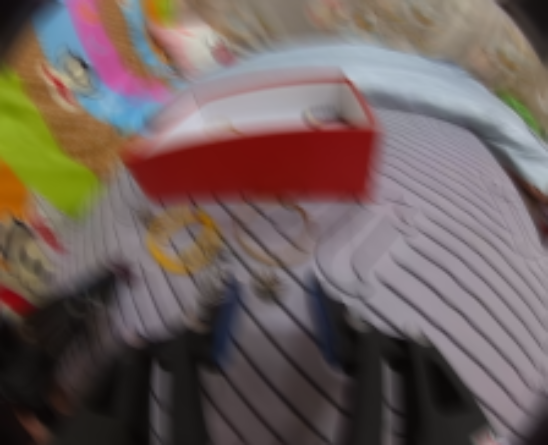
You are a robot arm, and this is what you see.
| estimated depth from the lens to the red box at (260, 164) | 152 millimeters |
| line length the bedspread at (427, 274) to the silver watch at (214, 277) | 148 millimeters |
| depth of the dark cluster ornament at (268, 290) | 124 millimeters |
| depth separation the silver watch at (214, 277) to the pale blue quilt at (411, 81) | 160 millimeters |
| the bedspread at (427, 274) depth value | 116 millimeters |
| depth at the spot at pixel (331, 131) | 121 millimeters |
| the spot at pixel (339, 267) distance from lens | 134 millimeters |
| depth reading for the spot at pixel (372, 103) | 286 millimeters |
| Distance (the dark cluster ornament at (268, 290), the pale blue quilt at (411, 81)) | 493 millimeters |
